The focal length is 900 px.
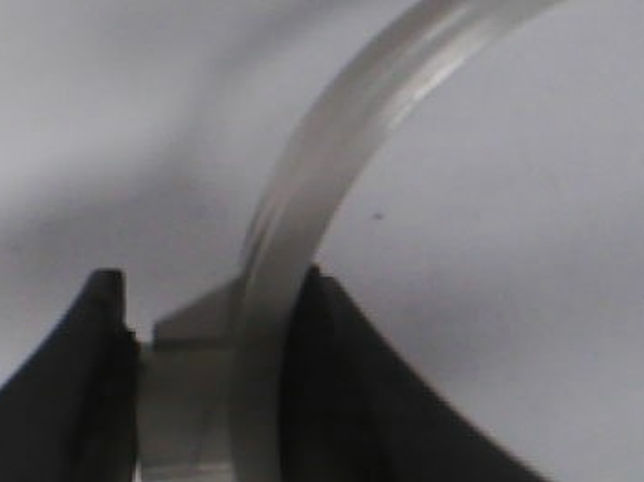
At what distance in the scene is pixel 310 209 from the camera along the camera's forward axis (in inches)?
4.58

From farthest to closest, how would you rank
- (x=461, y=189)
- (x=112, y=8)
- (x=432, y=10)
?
1. (x=461, y=189)
2. (x=112, y=8)
3. (x=432, y=10)

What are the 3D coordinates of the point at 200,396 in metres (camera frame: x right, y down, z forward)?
(-0.016, 0.021, 0.122)

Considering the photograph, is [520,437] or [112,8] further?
[520,437]

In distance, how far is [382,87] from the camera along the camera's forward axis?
0.372ft

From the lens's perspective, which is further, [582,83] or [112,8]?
[582,83]

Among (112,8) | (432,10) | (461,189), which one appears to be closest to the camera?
(432,10)

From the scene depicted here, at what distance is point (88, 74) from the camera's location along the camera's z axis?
0.192 m

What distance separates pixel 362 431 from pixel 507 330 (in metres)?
0.136

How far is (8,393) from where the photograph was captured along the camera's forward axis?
89mm

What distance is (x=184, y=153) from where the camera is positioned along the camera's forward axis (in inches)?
7.84

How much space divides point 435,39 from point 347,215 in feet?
0.318

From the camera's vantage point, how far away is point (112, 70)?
19.3 centimetres

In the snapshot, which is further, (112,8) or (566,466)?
(566,466)

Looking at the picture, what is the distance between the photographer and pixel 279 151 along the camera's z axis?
20.3 centimetres

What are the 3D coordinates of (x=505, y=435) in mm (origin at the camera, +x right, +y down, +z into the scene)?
(42, 45, 225)

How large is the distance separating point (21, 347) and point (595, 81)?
14.5cm

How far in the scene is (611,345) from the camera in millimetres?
227

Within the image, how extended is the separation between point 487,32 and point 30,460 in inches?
2.92

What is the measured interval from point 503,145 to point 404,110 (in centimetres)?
10.4

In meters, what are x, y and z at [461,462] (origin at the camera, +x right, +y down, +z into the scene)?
(0.012, 0.019, 0.083)

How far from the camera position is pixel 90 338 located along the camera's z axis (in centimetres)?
10.3
